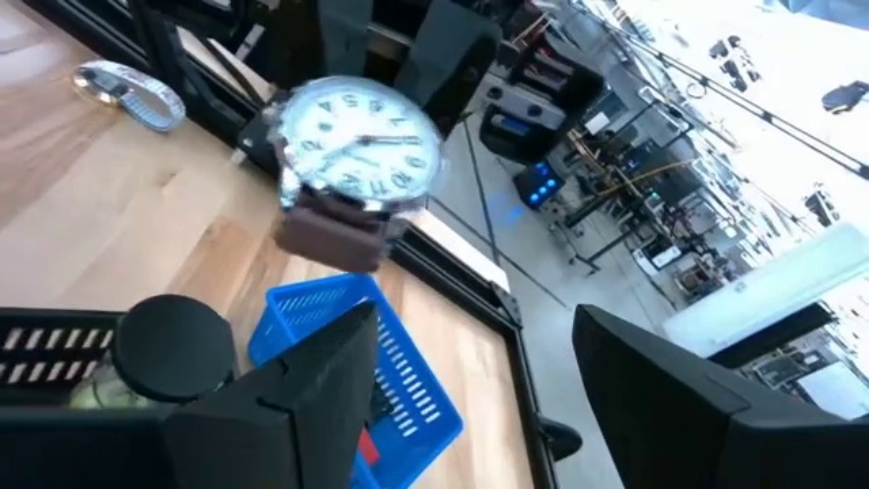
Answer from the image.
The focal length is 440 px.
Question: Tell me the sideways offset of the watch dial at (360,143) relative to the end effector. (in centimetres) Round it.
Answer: Left 3 centimetres

